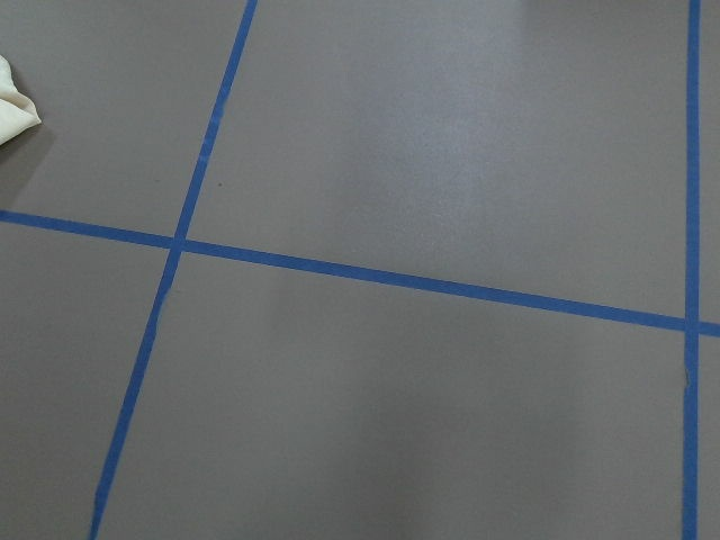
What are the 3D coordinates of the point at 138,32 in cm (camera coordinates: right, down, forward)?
(-20.8, -22.1, 48.6)

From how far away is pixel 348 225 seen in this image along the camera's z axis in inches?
16.57

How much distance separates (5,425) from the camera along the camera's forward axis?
1.273 feet

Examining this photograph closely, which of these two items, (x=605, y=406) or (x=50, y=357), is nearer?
(x=605, y=406)

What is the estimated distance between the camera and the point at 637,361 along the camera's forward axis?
379 millimetres

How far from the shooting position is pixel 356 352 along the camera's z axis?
39.1 cm

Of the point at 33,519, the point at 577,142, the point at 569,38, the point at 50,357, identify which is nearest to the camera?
the point at 33,519

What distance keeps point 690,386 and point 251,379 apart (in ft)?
1.045

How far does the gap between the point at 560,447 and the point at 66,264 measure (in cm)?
40.5

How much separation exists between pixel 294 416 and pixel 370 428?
56 millimetres

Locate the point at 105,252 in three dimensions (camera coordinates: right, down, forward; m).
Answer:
(-0.209, -0.013, 0.424)

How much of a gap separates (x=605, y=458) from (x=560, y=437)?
0.033m

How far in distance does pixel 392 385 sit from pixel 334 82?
0.266 m

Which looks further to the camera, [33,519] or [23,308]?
[23,308]

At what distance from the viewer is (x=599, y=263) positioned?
1.317 feet

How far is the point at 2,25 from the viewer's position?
0.497 m

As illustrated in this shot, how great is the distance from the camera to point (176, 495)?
1.208 feet

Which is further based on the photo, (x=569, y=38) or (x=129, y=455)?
(x=569, y=38)

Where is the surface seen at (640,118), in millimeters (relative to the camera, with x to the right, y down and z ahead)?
(234, -125, 435)

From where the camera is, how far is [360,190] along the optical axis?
429mm

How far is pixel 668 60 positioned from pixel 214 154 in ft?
1.317

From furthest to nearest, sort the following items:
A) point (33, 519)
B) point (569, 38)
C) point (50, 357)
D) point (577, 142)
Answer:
1. point (569, 38)
2. point (577, 142)
3. point (50, 357)
4. point (33, 519)

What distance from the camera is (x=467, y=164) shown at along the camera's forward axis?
0.431m
